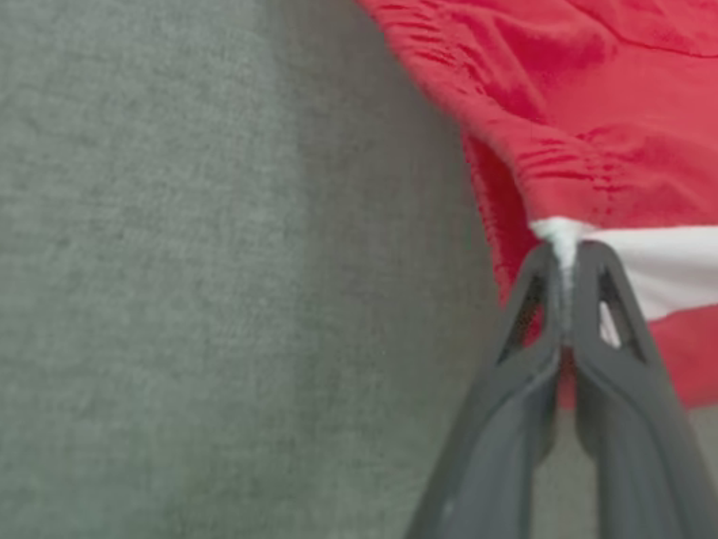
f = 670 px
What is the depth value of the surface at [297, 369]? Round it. About 15 cm
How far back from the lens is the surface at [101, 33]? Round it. About 17 cm
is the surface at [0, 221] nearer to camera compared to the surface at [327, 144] Yep
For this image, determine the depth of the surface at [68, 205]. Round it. About 15 cm
